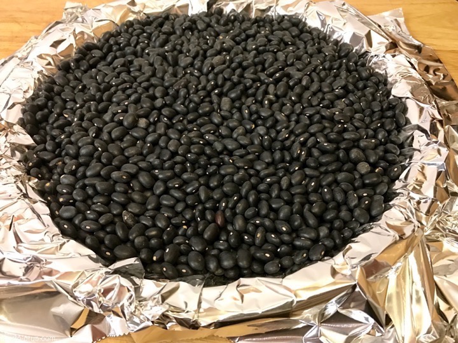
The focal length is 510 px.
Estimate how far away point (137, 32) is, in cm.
38.4
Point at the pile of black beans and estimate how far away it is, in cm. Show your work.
Location: (214, 143)
Edge pixels: (29, 149), (401, 143)
Apparent size = √((401 − 29)² + (149 − 143)²) = 372 px
Physical size ≈ 22.5 cm
Distance from the camera = focal length × physical size ÷ apparent size = 510 × 22.5 ÷ 372 = 30.8 cm
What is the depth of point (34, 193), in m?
0.288
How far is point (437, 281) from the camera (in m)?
0.281
